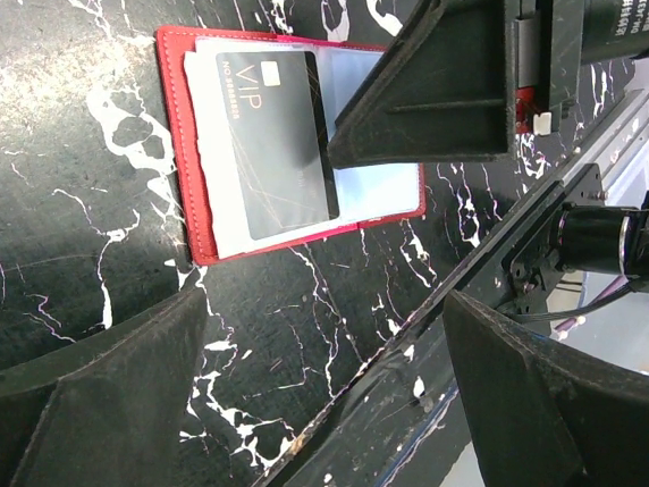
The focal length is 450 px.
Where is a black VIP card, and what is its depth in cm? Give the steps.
Pixel: (271, 87)
Edge pixels: (264, 52), (296, 228)
Size in pixels = √((296 - 264)² + (228 - 52)²) = 179 px
Physical size ≈ 8.5 cm
Distance = focal length × physical size / size in pixels = 450 × 8.5 / 179 = 21.4 cm
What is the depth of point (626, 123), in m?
0.537
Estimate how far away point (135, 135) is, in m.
0.184
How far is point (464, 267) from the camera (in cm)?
34.2
